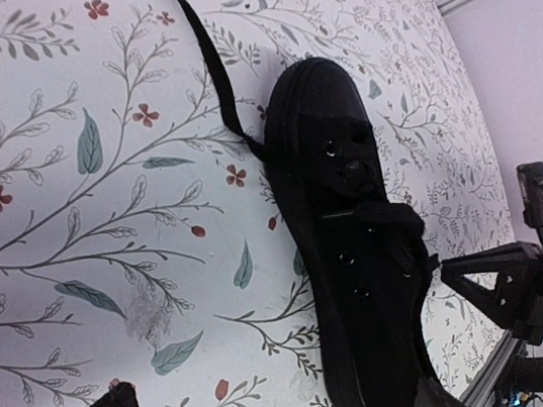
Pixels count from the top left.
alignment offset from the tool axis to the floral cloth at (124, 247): Left 7 centimetres, then up 1 centimetre.
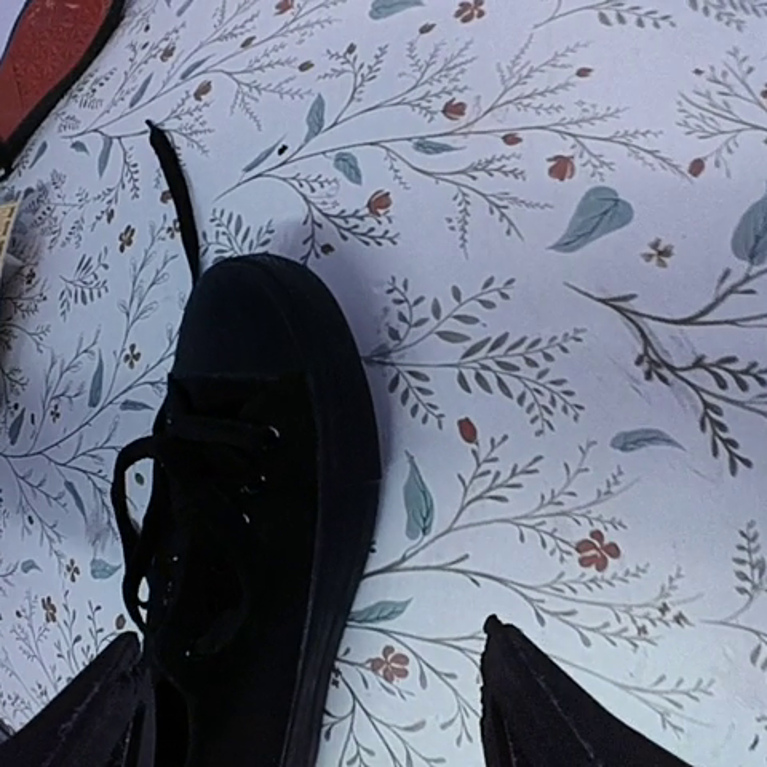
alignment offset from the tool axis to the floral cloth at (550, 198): Right 9 centimetres, then up 7 centimetres.
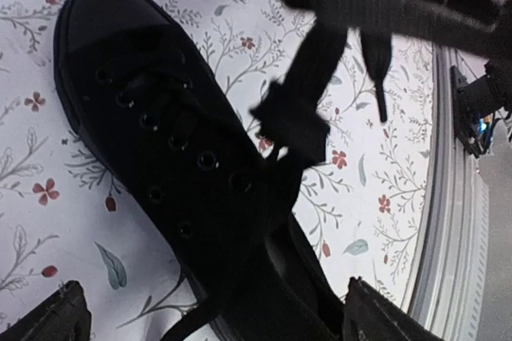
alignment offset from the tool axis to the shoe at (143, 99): Left 3 centimetres, then up 4 centimetres.
